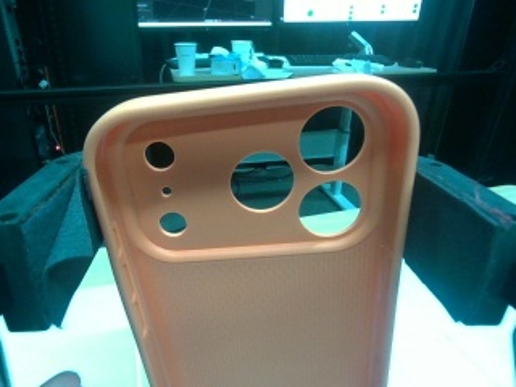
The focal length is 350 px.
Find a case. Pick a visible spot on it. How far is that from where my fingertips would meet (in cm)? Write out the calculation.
Where the fingertips would meet: at (245, 178), depth ≈ 10.8 cm
Case: at (258, 266), depth ≈ 9.6 cm
Forward = object depth − fingertip depth = 9.6 − 10.8 = -1.2 cm
Right of the fingertips ≈ 0.3 cm
Down from the fingertips ≈ 2.5 cm
Total distance = √(forward² + right² + down²) = √((-1.2)² + 0.3² + 2.5²) = 2.8 cm
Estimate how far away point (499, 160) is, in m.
1.339
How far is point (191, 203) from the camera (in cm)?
9.3
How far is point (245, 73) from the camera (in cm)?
115.8
